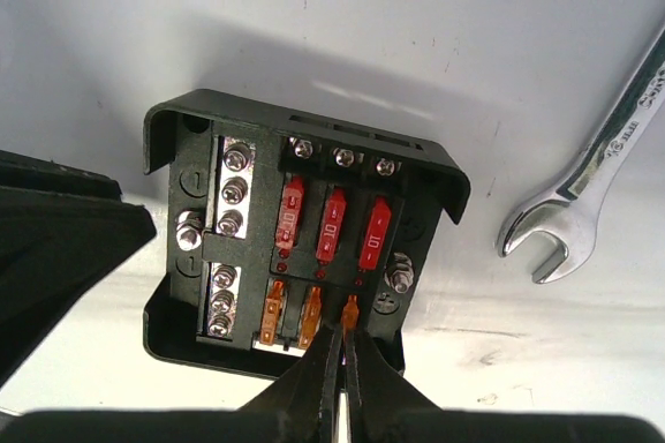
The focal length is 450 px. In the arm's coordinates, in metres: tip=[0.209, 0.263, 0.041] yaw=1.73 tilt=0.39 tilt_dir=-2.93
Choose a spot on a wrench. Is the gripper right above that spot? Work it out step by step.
Wrench: at (564, 212)
Spot straight below the gripper: (339, 287)
Error right in the image ≈ 0.079 m
Error up in the image ≈ 0.032 m
Image right, in the arm's axes = (cos(yaw), sin(yaw)) = (cos(1.73), sin(1.73)) = (-0.159, 0.987)
Image up, in the arm's axes = (-sin(yaw), cos(yaw)) = (-0.987, -0.159)
Move = error right × image right + error up × image up = 0.079 × (-0.159, 0.987) + 0.032 × (-0.987, -0.159) = (-0.044, 0.073) m
New position = tip + move = (0.209, 0.263) + (-0.044, 0.073) = (0.165, 0.336) m
Distance to move = √((-0.044)² + 0.073²) = 0.085 m
Lined up (within 0.02 m)? 0.085 ≥ 0.02, so no
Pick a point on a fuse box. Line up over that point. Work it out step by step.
Fuse box: at (305, 214)
Spot straight below the gripper: (339, 287)
Error right in the image ≈ -0.008 m
Error up in the image ≈ 0.040 m
Image right, in the arm's axes = (cos(yaw), sin(yaw)) = (cos(1.73), sin(1.73)) = (-0.159, 0.987)
Image up, in the arm's axes = (-sin(yaw), cos(yaw)) = (-0.987, -0.159)
Move = error right × image right + error up × image up = -0.008 × (-0.159, 0.987) + 0.040 × (-0.987, -0.159) = (-0.038, -0.014) m
New position = tip + move = (0.209, 0.263) + (-0.038, -0.014) = (0.171, 0.249) m
Distance to move = √((-0.038)² + (-0.014)²) = 0.040 m
Lined up already (within 0.02 m)? 0.040 ≥ 0.02, so no
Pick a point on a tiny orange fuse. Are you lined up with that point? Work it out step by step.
Tiny orange fuse: at (272, 306)
Spot straight below the gripper: (339, 287)
Error right in the image ≈ -0.020 m
Error up in the image ≈ 0.008 m (as if seen from straight overhead; perspective puts the point's pixel below the landing spot)
Image right, in the arm's axes = (cos(yaw), sin(yaw)) = (cos(1.73), sin(1.73)) = (-0.159, 0.987)
Image up, in the arm's axes = (-sin(yaw), cos(yaw)) = (-0.987, -0.159)
Move = error right × image right + error up × image up = -0.020 × (-0.159, 0.987) + 0.008 × (-0.987, -0.159) = (-0.005, -0.021) m
New position = tip + move = (0.209, 0.263) + (-0.005, -0.021) = (0.204, 0.242) m
Distance to move = √((-0.005)² + (-0.021)²) = 0.022 m
Lined up (within 0.02 m)? 0.022 ≥ 0.02, so no
